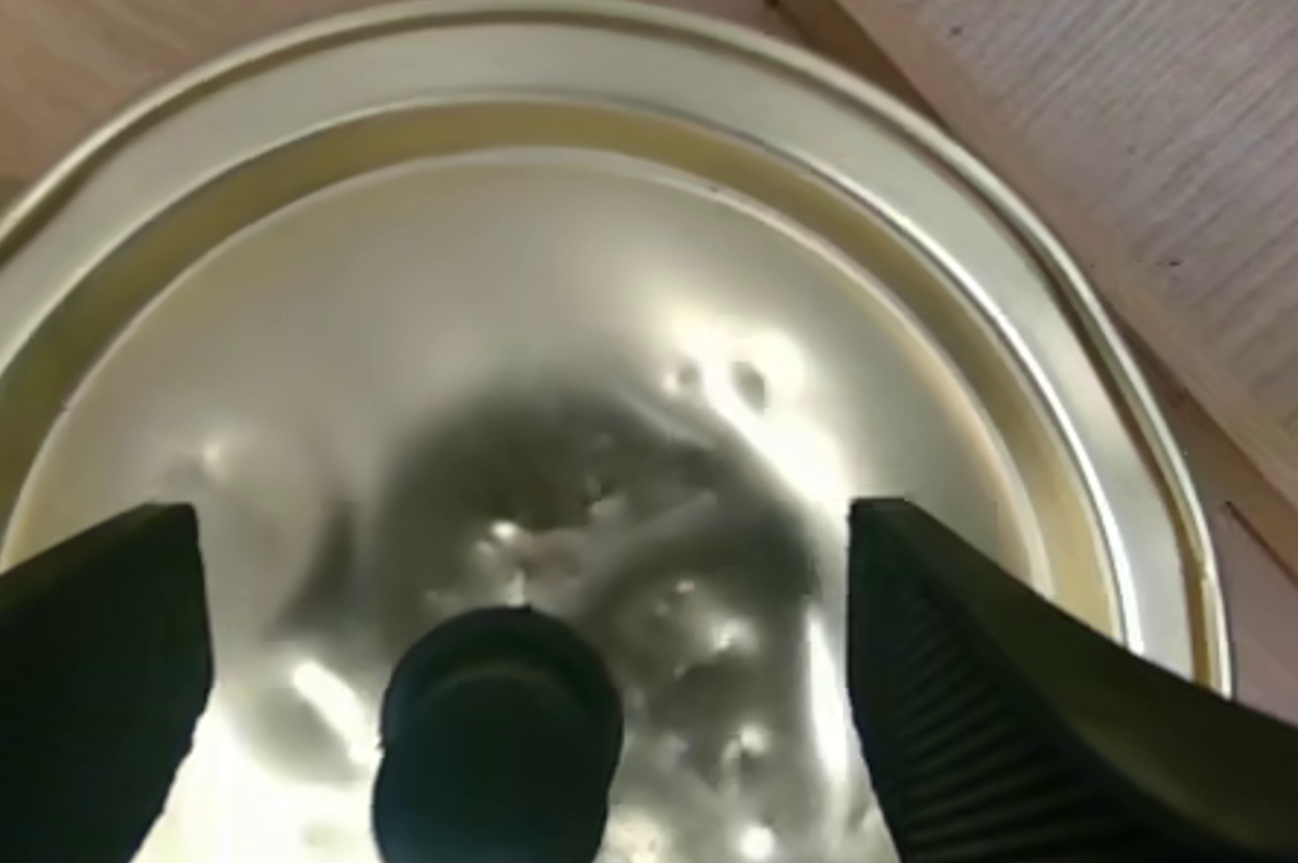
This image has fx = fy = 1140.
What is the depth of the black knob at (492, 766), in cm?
11.7
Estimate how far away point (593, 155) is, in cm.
14.1
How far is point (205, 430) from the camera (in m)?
0.137
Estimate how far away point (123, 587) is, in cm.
10.2
